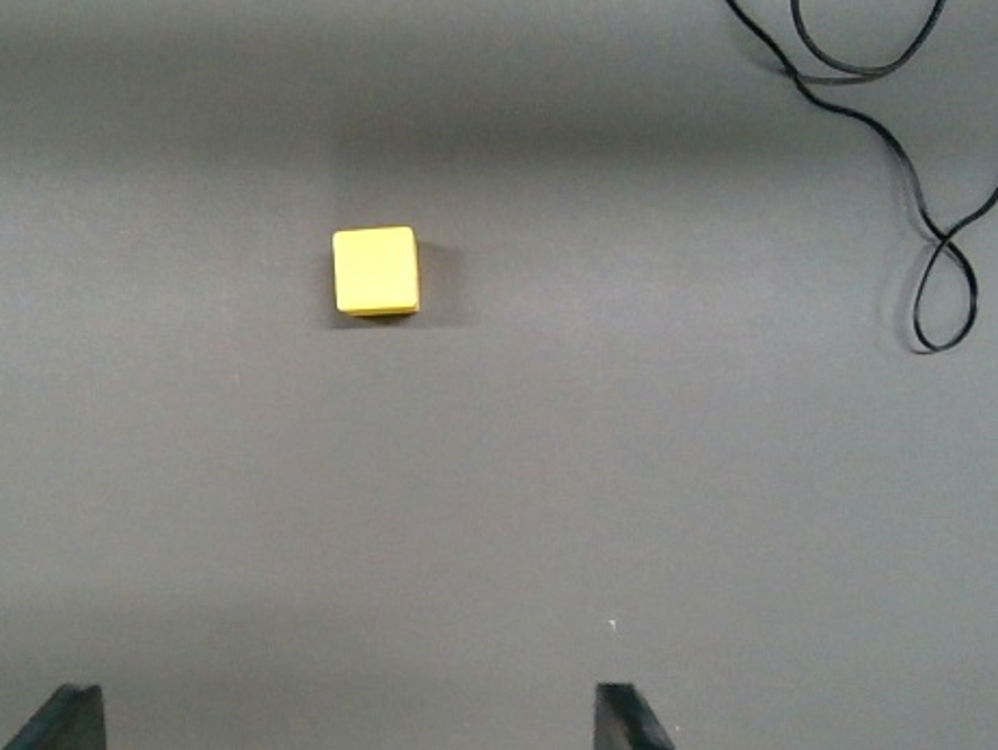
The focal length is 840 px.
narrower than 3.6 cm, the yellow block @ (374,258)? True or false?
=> false
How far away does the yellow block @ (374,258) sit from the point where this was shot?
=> 52.5 cm
